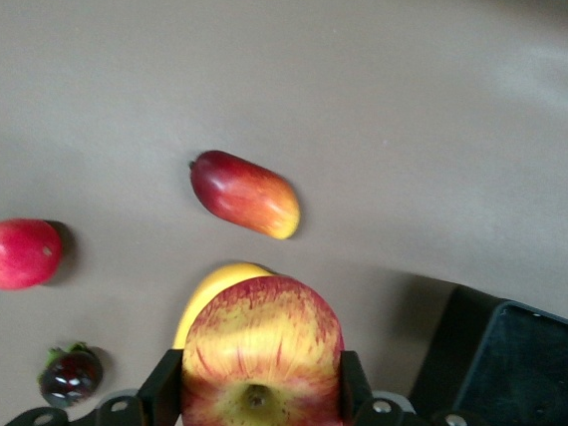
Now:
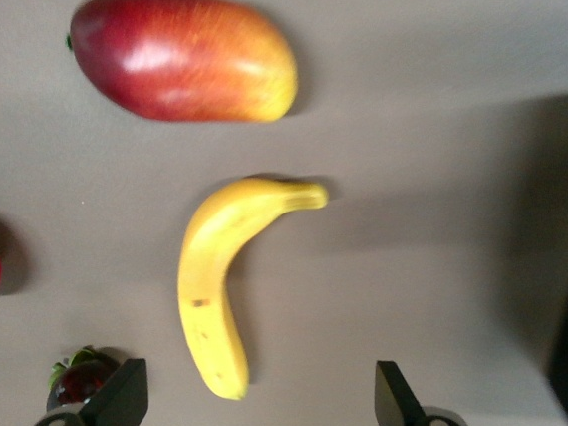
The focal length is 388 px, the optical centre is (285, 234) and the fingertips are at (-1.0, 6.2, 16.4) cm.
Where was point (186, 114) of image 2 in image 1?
[238, 220]
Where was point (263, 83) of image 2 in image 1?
[281, 219]
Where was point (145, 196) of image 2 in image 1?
[181, 252]
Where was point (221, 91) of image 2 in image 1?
[261, 216]
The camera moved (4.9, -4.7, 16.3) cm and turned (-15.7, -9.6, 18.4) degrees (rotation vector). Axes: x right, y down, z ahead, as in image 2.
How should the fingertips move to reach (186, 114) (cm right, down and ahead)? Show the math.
Match in image 1: (238, 220)
Lens distortion: small
Without the rotation = (238, 220) rotated by (15.7, 9.6, -18.4) degrees = (282, 118)
Parallax in x = 282 - 186 = 96 px
Pixels from centre = 282 - 285 = -3 px
Depth = (focal length * move right - pixels from centre * move ahead) / parallax = (388 * 4.9 - (-3) * 16.3) / 96 = (1901.2 - (-48.9)) / 96 = 1950.1 / 96 = 20.3 cm
Right of the camera = (x - centre x) * depth / focal length = (186 - 285) * 20.3 / 388 = -5.2 cm
Down from the camera = (y - centre y) * depth / focal length = (114 - 234) * 20.3 / 388 = -6.3 cm
From the fingertips = (right, down, depth) - fingertips = (-5.2, -6.3, 20.3) - (-1.0, 6.2, 16.4) = (-4.2, -12.5, 3.9) cm
Between the fingers? no
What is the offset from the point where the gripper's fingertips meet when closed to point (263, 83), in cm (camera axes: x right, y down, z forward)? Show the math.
Match in image 1: (281, 219)
Lens distortion: small
Without the rotation = (281, 219) rotated by (15.7, 9.6, -18.4) degrees = (325, 101)
Parallax in x = 325 - 263 = 62 px
Pixels from centre = 325 - 285 = 40 px
Depth = (focal length * move right - pixels from centre * move ahead) / parallax = (388 * 4.9 - 40 * 16.3) / 62 = (1901.2 - 652) / 62 = 1249.2 / 62 = 20.1 cm
Right of the camera = (x - centre x) * depth / focal length = (263 - 285) * 20.1 / 388 = -1.1 cm
Down from the camera = (y - centre y) * depth / focal length = (83 - 234) * 20.1 / 388 = -7.8 cm
From the fingertips = (right, down, depth) - fingertips = (-1.1, -7.8, 20.1) - (-1.0, 6.2, 16.4) = (-0.1, -14.0, 3.7) cm
Between the fingers? no
